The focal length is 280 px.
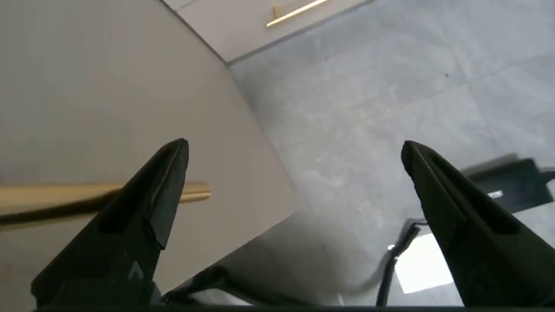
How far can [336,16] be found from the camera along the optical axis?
0.696 metres

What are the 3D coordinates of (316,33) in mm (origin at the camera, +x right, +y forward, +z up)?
(102, 725, 312)

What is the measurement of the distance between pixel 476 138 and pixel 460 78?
0.467ft

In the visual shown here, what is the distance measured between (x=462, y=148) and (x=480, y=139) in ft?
0.142

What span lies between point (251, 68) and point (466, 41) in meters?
0.518

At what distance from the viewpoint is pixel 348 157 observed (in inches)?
26.76

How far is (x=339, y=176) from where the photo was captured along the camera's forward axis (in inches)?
26.77

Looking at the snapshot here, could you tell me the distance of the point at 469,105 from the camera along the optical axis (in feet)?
2.096

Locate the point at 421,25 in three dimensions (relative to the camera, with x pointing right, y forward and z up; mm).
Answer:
(345, 678, 312)

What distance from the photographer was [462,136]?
0.633 metres

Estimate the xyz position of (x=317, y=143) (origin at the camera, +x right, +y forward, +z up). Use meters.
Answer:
(0.100, 0.699, 0.029)

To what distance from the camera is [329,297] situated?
66.0 cm

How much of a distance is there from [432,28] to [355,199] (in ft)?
1.468

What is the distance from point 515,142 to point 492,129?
2.02 inches

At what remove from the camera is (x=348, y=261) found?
660mm

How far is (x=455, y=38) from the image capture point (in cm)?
66.2

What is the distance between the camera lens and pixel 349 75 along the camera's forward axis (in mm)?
700

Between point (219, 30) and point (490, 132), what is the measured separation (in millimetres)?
616
